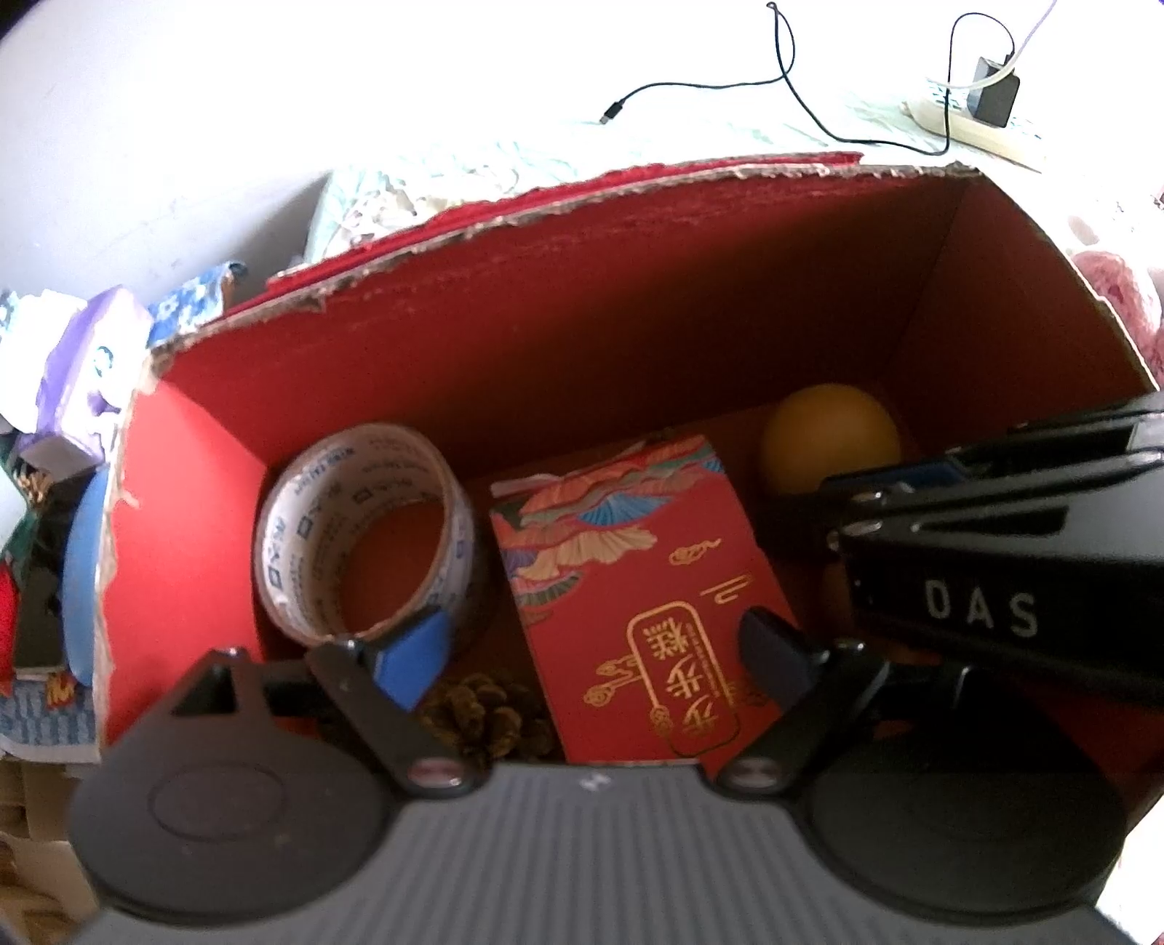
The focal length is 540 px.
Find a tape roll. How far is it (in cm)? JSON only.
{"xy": [369, 470], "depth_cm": 20.7}
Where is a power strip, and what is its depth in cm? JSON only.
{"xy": [967, 132], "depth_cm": 35.6}
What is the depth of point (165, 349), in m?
0.124
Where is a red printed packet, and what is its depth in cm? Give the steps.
Position in the image: (636, 565)
Edge pixels: (534, 658), (775, 580)
Span in the image = sqrt((775 - 534)^2 + (658 - 580)^2) = 253 px
True span ≈ 8.0 cm
Depth = focal length * true span / span in the image = 540 * 8.0 / 253 = 17.1 cm
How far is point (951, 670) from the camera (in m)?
0.076
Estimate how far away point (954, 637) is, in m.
0.063
